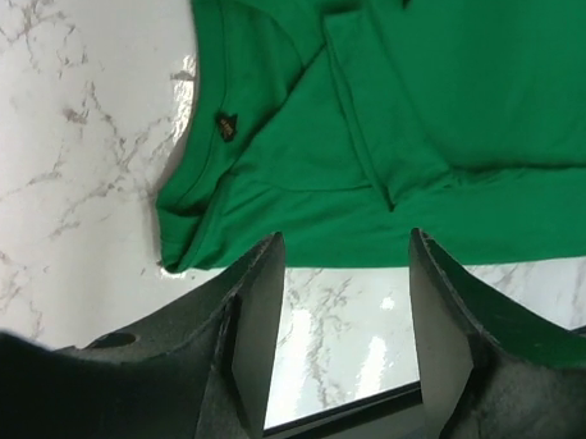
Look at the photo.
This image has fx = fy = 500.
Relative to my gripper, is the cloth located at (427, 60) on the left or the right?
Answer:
right
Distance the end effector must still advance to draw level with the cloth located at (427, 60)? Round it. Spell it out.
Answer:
twenty-three centimetres
